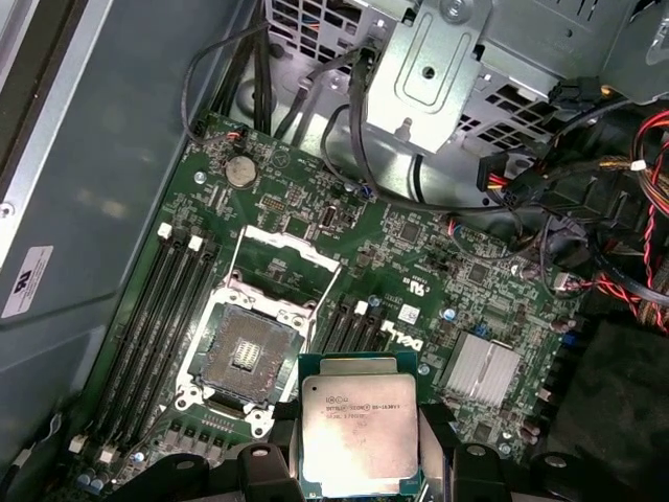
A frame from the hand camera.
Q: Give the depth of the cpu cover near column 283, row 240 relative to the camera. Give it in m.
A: The depth is 0.283 meters.
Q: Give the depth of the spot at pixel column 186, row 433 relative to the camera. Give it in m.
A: The depth is 0.280 meters.
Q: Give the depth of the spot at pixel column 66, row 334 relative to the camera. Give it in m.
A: The depth is 0.218 meters.
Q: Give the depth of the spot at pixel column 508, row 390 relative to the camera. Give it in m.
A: The depth is 0.305 meters.
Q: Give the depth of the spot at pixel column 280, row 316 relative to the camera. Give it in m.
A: The depth is 0.281 meters.
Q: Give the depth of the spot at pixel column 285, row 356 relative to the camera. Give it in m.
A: The depth is 0.284 meters.
